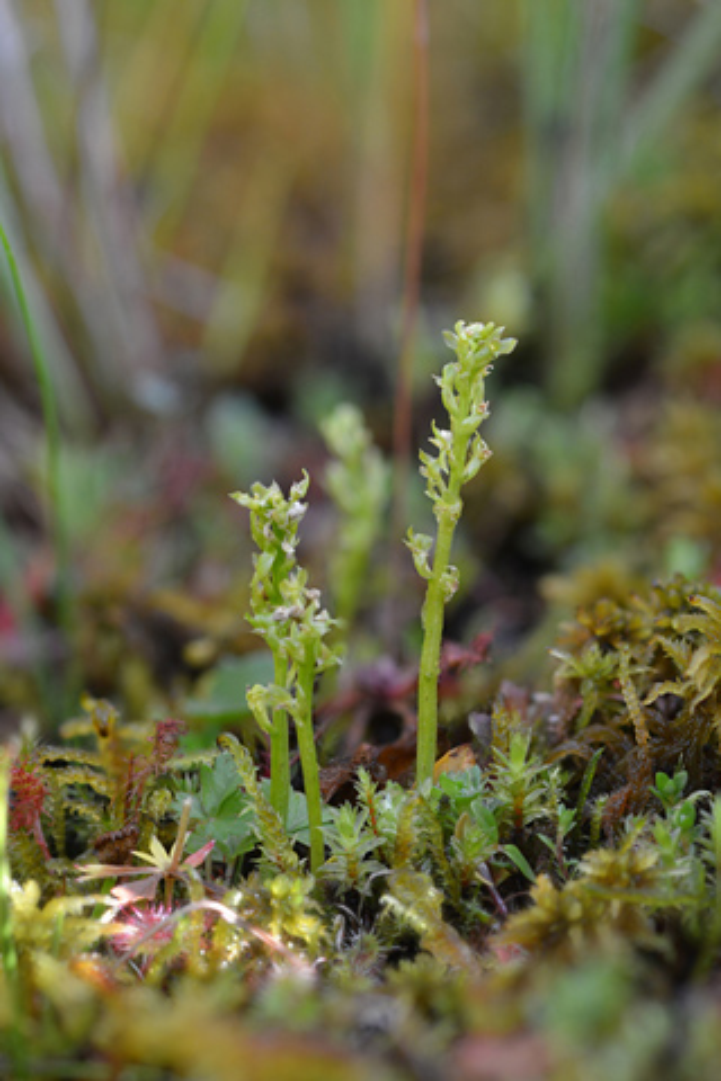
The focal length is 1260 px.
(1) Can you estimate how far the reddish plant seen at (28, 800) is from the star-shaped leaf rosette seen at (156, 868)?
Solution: 19 millimeters
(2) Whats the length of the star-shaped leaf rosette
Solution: 16 millimeters
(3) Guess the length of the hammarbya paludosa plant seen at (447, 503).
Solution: 55 millimeters
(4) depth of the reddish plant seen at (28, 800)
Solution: 156 millimeters
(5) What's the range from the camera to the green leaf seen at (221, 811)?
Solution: 158 millimeters
